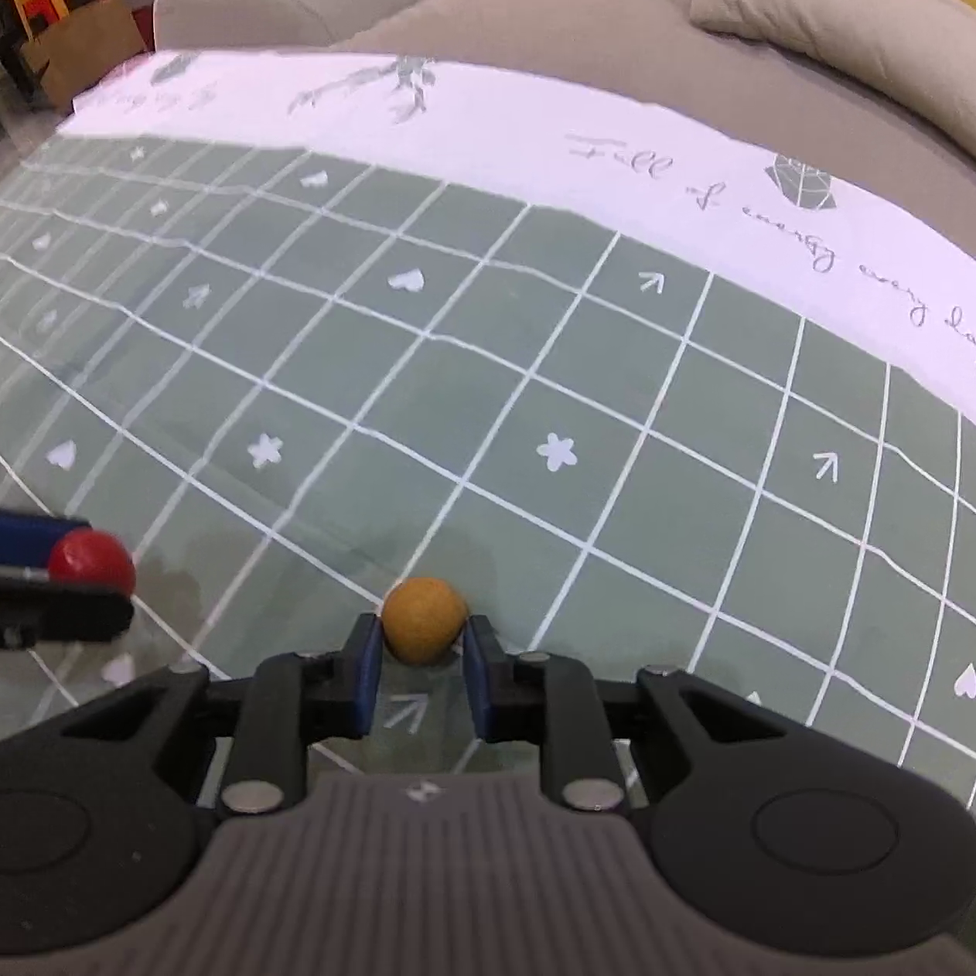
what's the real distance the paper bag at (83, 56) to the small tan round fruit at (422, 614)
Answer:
approx 192.3 cm
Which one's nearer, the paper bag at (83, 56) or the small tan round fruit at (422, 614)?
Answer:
The small tan round fruit is the nearer one.
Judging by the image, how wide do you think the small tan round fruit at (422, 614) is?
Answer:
The small tan round fruit at (422, 614): about 2.0 cm.
